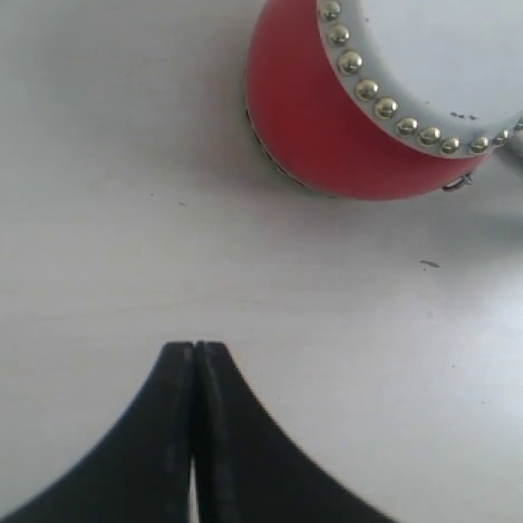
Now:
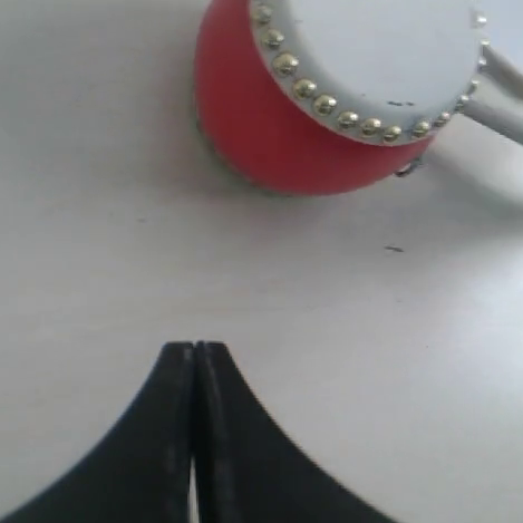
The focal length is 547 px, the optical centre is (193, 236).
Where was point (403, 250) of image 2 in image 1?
[438, 266]
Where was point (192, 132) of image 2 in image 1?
[238, 122]
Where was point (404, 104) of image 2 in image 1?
[466, 116]
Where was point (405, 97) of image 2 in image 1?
[468, 110]
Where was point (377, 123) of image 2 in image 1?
[437, 133]
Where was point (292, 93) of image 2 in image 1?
[354, 93]
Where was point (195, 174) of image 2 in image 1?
[237, 165]
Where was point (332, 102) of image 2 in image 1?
[395, 106]
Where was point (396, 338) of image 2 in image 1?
[421, 353]
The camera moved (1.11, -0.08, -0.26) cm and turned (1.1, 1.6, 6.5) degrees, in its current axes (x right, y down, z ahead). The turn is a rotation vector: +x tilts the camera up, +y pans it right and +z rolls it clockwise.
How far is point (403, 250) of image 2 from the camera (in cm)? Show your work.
Same point in image 1: (438, 266)
Lens distortion: small
Without the rotation = (438, 266) rotated by (-1.1, -1.6, -6.5) degrees = (422, 249)
Parallax in x = 422 − 403 = 19 px
Pixels from centre = 422 − 193 = 229 px
Depth = (focal length × move right − pixels from centre × move ahead) / parallax = (547 × 1.11 − 229 × (-0.26)) / 19 = (607.17 − (-59.54)) / 19 = 666.71 / 19 = 35.1 cm
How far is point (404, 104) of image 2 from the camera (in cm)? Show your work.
Same point in image 1: (466, 116)
Lens distortion: small
Without the rotation = (466, 116) rotated by (-1.1, -1.6, -6.5) degrees = (432, 100)
Parallax in x = 432 − 404 = 28 px
Pixels from centre = 432 − 193 = 239 px
Depth = (focal length × move right − pixels from centre × move ahead) / parallax = (547 × 1.11 − 239 × (-0.26)) / 28 = (607.17 − (-62.14)) / 28 = 669.31 / 28 = 23.9 cm
